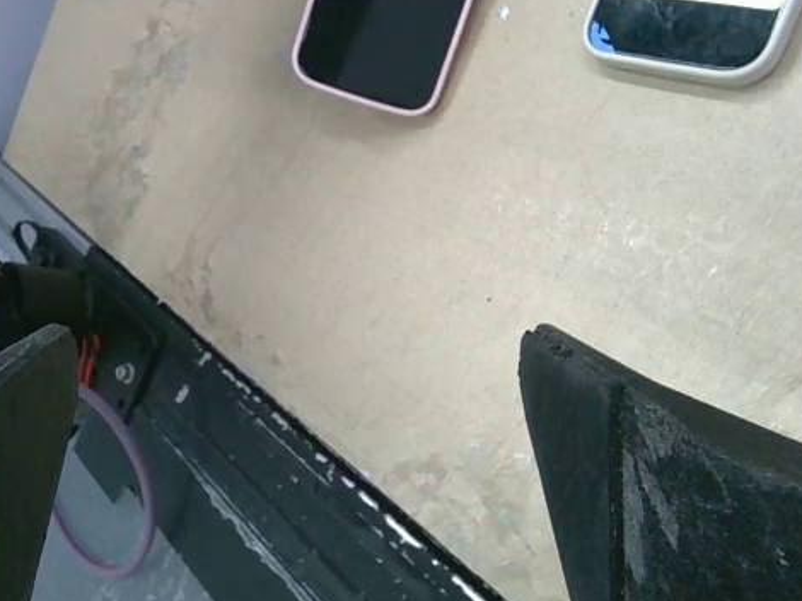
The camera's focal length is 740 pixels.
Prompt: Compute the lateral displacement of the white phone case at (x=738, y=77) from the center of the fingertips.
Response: 15.8 centimeters to the right.

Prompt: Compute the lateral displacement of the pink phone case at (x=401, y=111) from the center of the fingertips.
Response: 4.9 centimeters to the right.

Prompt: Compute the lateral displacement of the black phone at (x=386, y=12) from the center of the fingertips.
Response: 4.3 centimeters to the right.

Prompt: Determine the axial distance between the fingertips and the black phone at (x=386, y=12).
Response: 26.3 centimeters.

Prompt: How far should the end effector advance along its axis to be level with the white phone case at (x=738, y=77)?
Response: 13.8 centimeters.

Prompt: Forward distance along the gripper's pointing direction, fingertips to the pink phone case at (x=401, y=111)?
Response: 20.9 centimeters.

